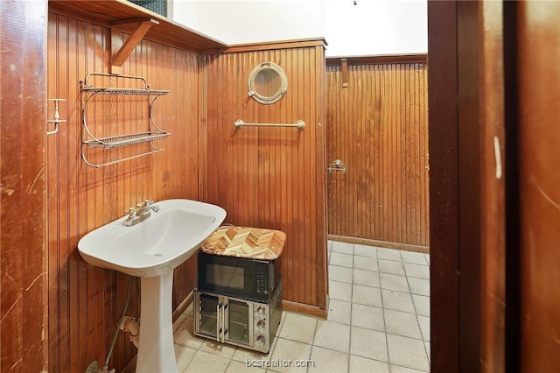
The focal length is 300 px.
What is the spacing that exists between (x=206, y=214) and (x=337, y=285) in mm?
1519

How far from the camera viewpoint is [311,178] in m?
2.24

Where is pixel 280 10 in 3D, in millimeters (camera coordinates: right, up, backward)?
(3, 1394, -2359)

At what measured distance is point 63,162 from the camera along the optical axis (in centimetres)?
138

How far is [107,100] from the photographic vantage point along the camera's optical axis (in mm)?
1601

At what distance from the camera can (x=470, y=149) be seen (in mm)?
364

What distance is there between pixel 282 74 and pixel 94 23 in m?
1.19

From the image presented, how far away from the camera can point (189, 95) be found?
7.57 ft

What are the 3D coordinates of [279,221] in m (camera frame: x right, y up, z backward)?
(0.00, -0.28, -2.37)

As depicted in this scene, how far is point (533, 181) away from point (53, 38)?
5.64 feet

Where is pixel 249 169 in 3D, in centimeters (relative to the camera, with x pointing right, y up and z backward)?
(-24, 14, -240)

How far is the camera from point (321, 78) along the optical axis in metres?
2.16

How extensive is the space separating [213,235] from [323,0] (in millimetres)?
1990

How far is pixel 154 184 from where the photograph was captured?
79.4 inches

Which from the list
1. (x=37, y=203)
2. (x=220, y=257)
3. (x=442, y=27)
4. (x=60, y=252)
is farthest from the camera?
(x=220, y=257)

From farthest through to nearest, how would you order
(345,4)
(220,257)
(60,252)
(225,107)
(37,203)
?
1. (345,4)
2. (225,107)
3. (220,257)
4. (60,252)
5. (37,203)

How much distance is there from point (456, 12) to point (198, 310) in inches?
85.8

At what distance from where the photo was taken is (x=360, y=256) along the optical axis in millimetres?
3428

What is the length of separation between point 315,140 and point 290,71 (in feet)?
1.79

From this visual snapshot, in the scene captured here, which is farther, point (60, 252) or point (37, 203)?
point (60, 252)

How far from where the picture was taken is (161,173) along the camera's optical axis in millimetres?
2070

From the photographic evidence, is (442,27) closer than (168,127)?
Yes

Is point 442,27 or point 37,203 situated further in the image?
point 37,203
